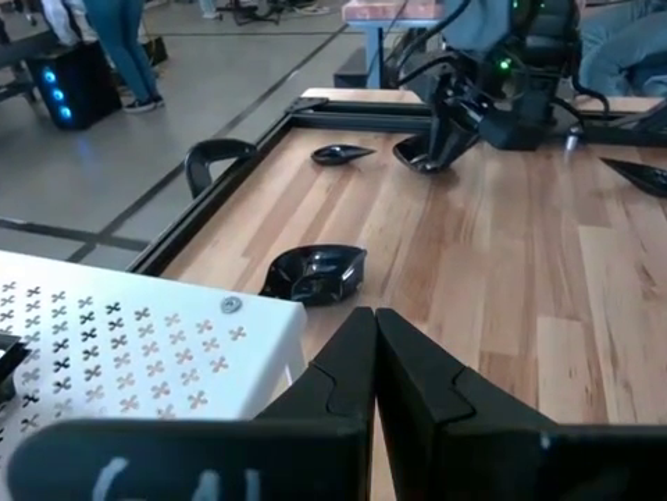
camera depth of the point at [513, 290]:
407 mm
Distance (the point at [95, 141], the point at [455, 146]):
3119 mm
camera range to the point at [260, 252]:
484 mm
